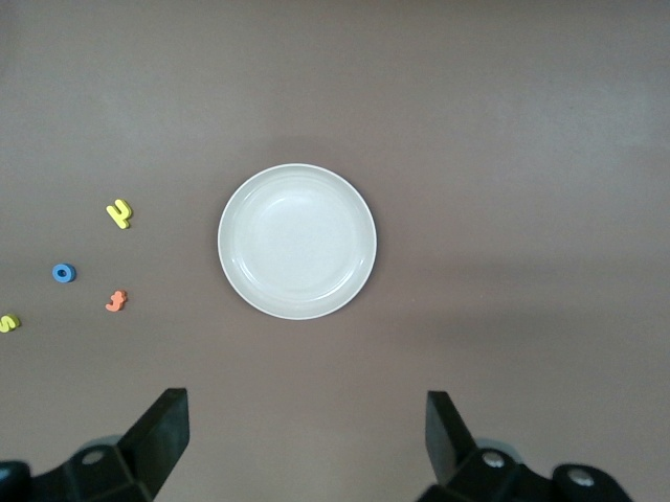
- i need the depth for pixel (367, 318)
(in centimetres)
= 55.3
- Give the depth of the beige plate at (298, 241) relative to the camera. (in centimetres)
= 52.6
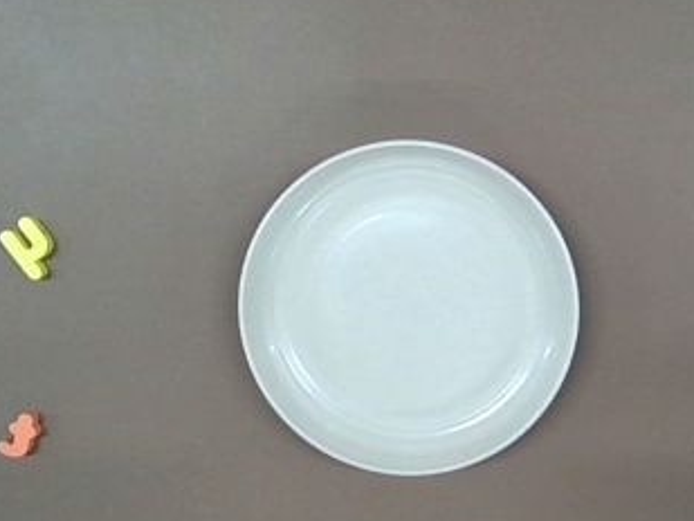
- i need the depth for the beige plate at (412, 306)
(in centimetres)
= 52.7
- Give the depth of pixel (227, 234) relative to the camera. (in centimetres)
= 54.7
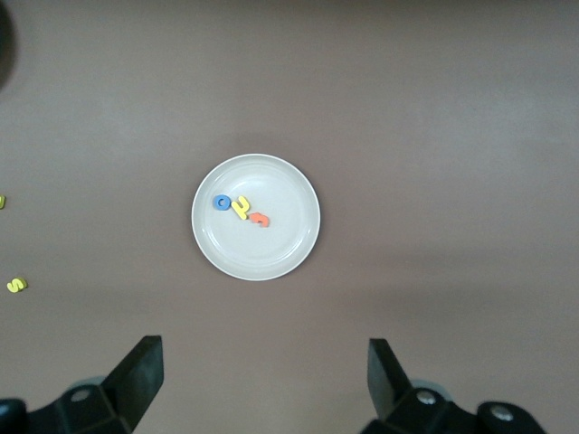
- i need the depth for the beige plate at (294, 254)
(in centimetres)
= 56.3
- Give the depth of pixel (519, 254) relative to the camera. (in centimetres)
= 58.2
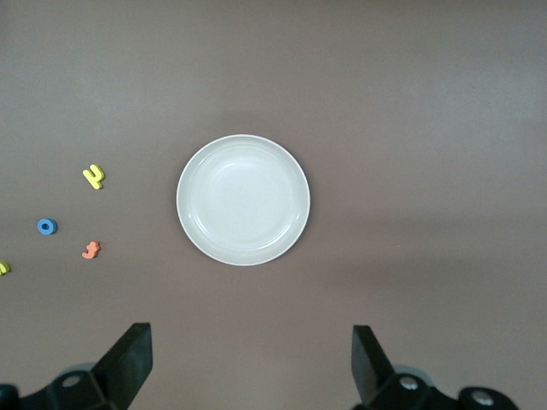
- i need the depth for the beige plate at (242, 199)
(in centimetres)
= 52.8
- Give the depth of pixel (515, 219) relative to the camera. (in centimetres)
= 53.9
